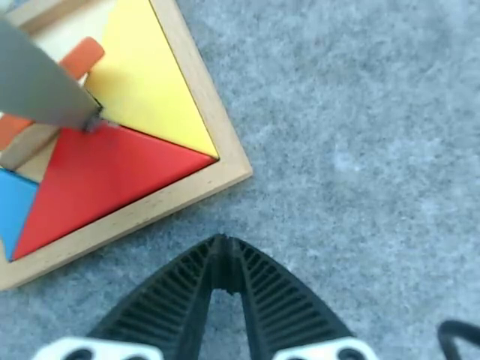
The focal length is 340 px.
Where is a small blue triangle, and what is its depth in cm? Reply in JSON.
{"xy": [17, 190], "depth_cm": 14.5}
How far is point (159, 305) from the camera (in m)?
0.088
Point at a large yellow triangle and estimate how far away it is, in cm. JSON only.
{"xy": [139, 84], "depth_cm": 14.2}
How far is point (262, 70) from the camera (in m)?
0.144
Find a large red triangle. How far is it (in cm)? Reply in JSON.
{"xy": [100, 170], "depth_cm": 14.0}
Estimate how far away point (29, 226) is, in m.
0.141
